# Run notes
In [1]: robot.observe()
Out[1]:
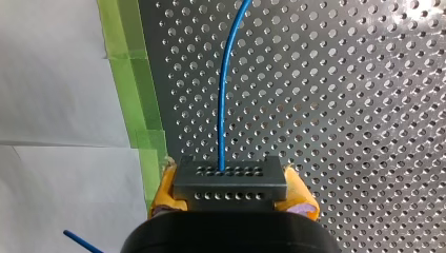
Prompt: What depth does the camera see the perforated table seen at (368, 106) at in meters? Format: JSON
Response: {"result_m": 0.368}

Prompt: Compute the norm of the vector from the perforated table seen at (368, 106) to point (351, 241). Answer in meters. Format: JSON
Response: {"result_m": 0.191}

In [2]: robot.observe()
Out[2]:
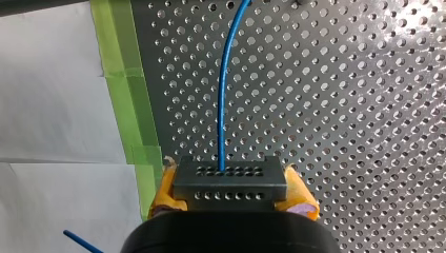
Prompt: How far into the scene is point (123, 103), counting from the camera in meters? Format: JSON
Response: {"result_m": 0.406}

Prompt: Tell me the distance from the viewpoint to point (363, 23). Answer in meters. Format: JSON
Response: {"result_m": 0.341}

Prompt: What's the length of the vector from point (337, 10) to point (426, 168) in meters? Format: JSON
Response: {"result_m": 0.216}

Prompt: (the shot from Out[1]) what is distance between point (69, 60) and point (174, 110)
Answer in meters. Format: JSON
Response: {"result_m": 0.146}

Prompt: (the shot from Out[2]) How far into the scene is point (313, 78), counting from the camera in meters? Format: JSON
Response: {"result_m": 0.369}

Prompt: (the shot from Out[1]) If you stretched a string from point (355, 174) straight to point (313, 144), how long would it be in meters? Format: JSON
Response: {"result_m": 0.070}

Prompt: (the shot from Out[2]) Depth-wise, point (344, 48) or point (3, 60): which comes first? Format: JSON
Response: {"result": "point (344, 48)"}

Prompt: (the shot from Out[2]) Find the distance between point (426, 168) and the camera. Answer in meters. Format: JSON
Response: {"result_m": 0.383}

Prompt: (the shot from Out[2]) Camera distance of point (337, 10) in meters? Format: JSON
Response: {"result_m": 0.340}

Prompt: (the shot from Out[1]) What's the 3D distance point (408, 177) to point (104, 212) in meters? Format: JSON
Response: {"result_m": 0.427}

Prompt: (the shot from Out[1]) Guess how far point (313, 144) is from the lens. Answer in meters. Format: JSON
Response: {"result_m": 0.394}

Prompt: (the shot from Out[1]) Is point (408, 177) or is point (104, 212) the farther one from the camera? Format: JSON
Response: {"result": "point (104, 212)"}

